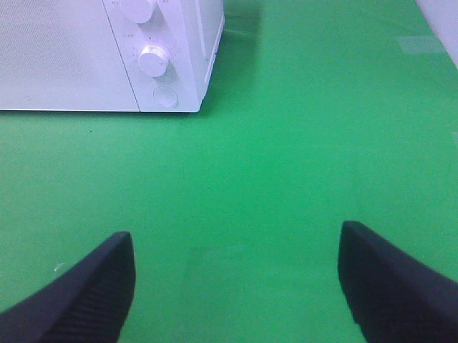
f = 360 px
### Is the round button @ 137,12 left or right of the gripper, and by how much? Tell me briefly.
Close to 9.6 cm to the left.

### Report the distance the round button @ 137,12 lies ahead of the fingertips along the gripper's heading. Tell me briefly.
Roughly 33.9 cm.

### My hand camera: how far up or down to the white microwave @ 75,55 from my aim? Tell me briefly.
Looks like 2.9 cm up.

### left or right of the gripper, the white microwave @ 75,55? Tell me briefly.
I'm going with left.

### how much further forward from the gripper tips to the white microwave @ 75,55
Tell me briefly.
Around 39.7 cm to go.

